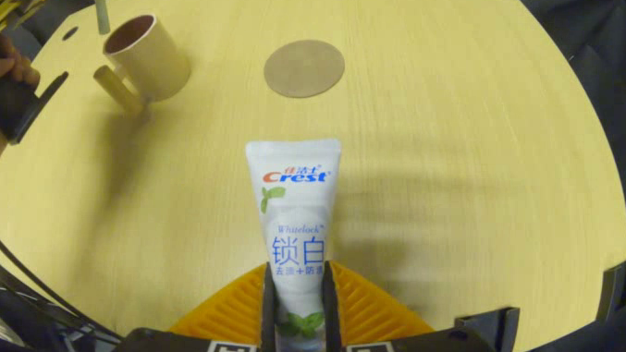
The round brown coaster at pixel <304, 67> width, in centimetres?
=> 9.5 centimetres
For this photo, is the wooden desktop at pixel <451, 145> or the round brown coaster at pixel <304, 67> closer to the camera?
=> The wooden desktop
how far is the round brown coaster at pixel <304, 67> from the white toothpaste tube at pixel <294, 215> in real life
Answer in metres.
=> 0.248 metres
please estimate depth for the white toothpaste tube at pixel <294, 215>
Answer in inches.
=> 5.3 inches
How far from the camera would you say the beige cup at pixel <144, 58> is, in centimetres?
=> 30.0 centimetres
